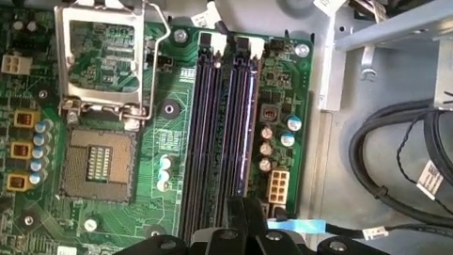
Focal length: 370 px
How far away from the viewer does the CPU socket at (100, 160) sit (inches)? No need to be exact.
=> 9 inches.
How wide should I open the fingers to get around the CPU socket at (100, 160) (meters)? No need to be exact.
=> 0.04 meters.
